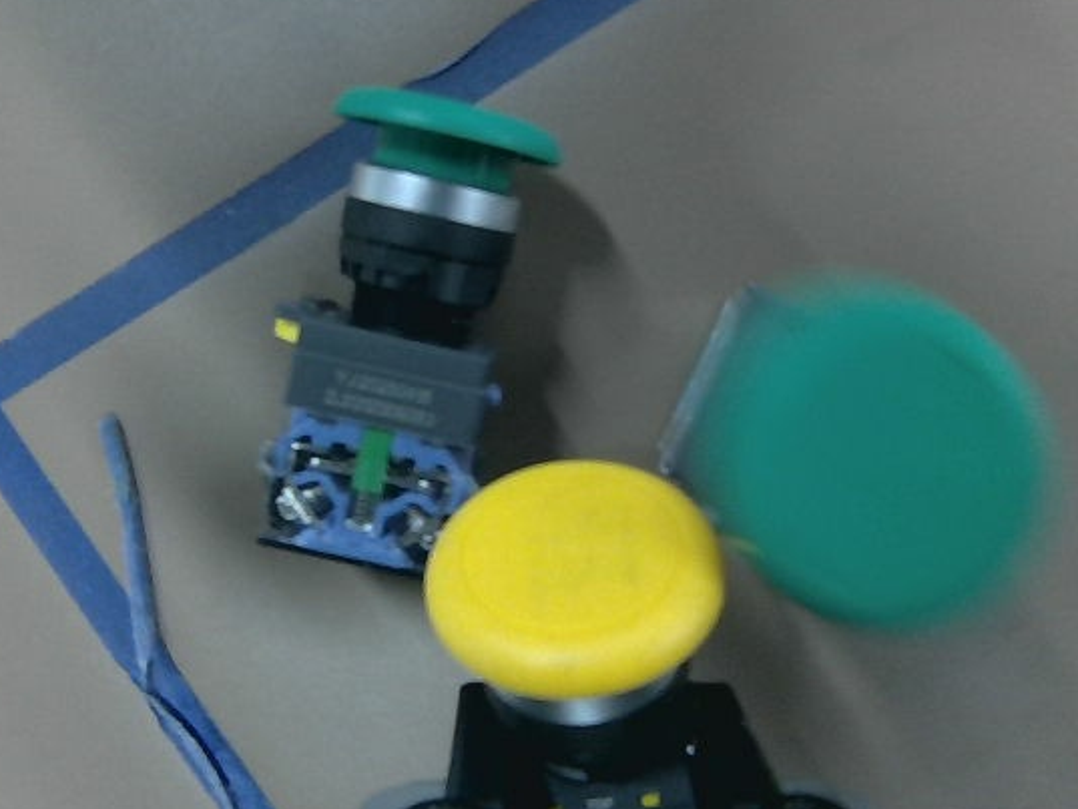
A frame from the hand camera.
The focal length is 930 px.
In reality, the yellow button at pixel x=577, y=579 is 4.2 centimeters wide.
